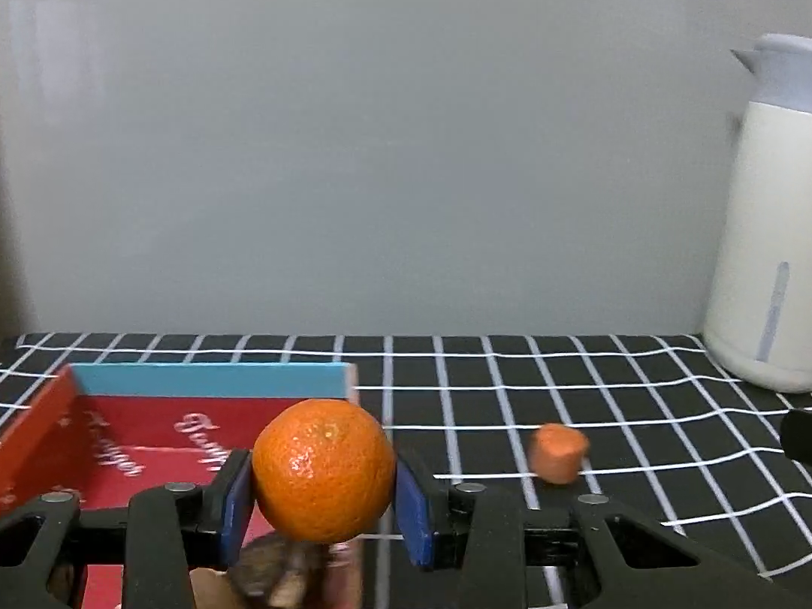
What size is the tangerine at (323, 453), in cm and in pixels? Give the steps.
Physical span ≈ 3.4 cm
Endpoints: (323, 399), (323, 542)
Span in pixels = 542 - 399 = 143 px
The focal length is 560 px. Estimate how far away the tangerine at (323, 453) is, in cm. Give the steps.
Distance from the camera = focal length * physical span / span in pixels = 560 * 3.4 / 143 = 13.3 cm
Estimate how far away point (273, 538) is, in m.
0.22
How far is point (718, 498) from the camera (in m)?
0.25
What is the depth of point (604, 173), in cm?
41.1
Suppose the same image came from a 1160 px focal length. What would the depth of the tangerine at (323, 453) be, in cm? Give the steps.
Distance from the camera = focal length * physical span / span in pixels = 1160 * 3.4 / 143 = 27.6 cm
